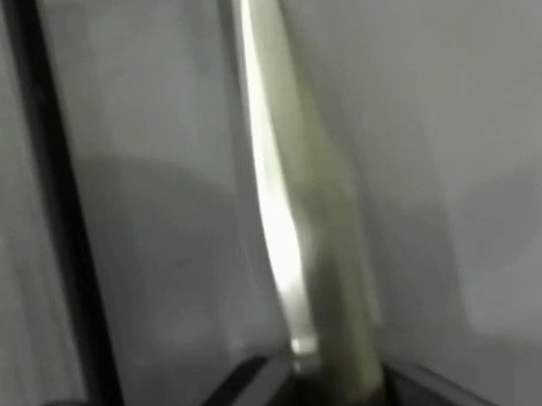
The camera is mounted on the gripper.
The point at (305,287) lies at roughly 14.6 centimeters from the camera.
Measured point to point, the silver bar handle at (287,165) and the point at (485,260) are 4.6 centimeters apart.
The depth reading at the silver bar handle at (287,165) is 14.6 centimeters.
